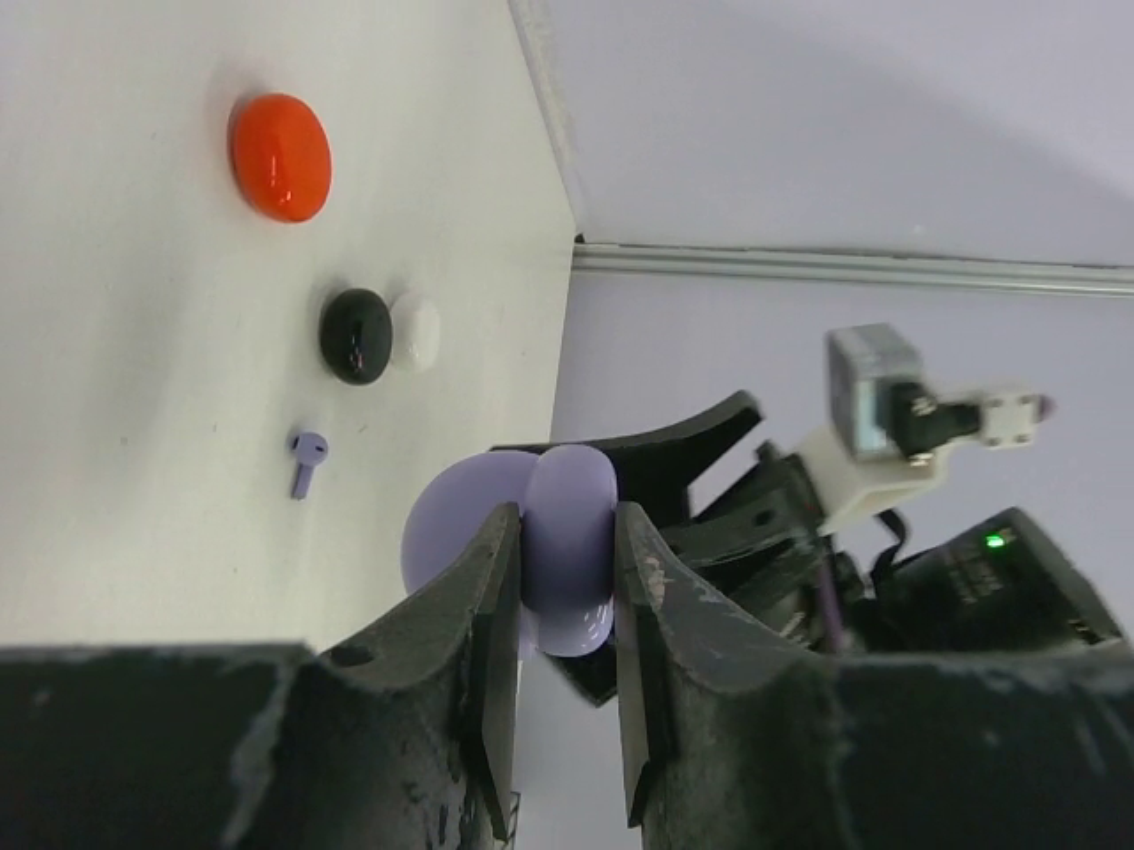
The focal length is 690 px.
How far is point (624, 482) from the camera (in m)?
0.306
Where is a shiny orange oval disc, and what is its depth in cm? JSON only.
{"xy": [280, 149], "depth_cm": 26.3}
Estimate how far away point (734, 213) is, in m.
0.876
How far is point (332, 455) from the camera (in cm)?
35.5
